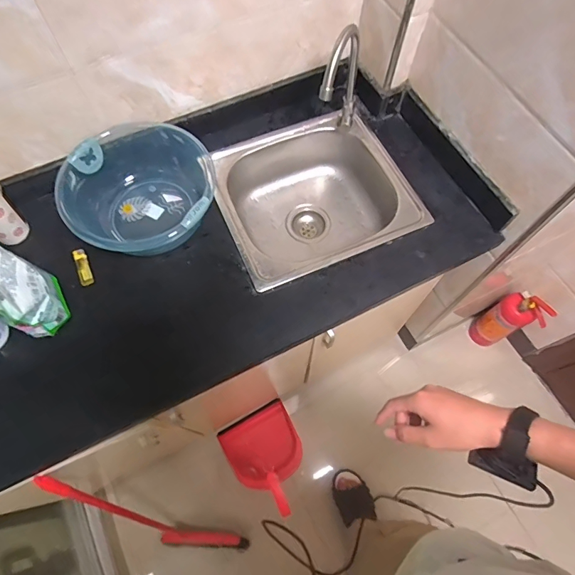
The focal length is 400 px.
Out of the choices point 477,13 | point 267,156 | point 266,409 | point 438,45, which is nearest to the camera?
point 477,13

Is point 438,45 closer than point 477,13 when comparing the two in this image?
No

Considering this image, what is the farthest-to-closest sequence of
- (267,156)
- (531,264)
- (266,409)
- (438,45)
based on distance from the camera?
1. (266,409)
2. (531,264)
3. (267,156)
4. (438,45)

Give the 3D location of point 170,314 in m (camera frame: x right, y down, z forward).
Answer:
(-0.229, 0.054, 0.790)

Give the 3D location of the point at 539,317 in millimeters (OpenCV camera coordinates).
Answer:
(778, 93, 1243)

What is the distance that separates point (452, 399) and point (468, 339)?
4.164ft

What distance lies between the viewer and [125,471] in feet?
4.427

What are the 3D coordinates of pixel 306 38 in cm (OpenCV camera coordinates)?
(4.1, -54.1, 87.7)

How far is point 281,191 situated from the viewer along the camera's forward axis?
3.438ft

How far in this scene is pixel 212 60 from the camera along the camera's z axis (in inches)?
32.15

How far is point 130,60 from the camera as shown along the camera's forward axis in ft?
2.421

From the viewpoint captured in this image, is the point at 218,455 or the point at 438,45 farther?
the point at 218,455

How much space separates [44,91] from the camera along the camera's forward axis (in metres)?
0.712

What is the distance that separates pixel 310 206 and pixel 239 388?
2.439ft

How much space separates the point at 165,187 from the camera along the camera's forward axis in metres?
0.878

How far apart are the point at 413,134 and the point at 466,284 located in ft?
1.328

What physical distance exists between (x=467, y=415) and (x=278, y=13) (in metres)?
0.804

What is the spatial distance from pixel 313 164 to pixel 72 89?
1.836ft

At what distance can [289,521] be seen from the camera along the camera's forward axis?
51.55 inches

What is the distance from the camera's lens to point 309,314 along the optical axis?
0.783 metres

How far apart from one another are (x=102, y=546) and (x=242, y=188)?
1.125 m

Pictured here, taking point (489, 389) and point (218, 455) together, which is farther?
point (489, 389)

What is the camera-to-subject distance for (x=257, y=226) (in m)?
1.003
